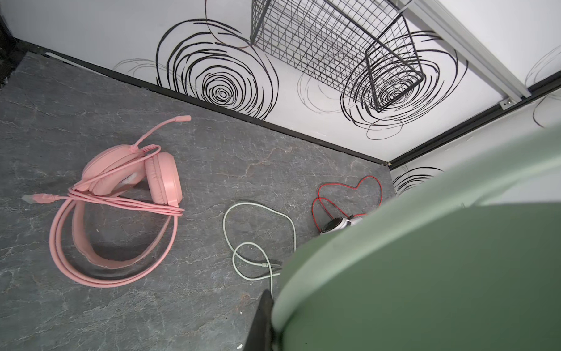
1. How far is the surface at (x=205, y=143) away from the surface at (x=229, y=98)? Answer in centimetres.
16.0 centimetres
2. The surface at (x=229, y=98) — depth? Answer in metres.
0.606 metres
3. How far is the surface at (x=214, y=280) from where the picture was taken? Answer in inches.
16.8 inches
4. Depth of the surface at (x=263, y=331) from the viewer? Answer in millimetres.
69 millimetres
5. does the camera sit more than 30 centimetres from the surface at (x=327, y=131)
yes
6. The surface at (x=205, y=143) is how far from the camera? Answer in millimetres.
530 millimetres
